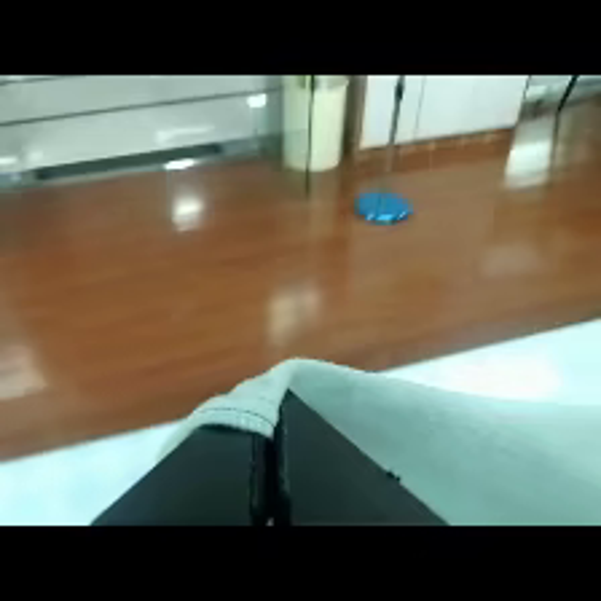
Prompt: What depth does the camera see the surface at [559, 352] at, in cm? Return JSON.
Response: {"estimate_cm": 102.9}

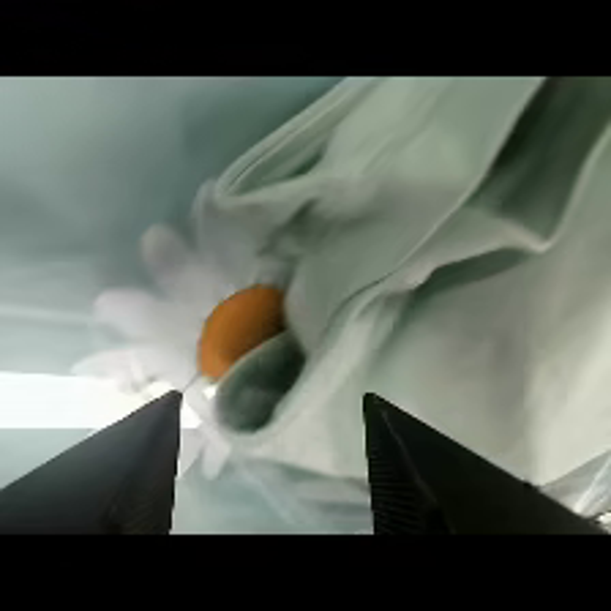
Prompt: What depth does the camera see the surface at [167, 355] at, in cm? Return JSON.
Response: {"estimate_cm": 21.2}

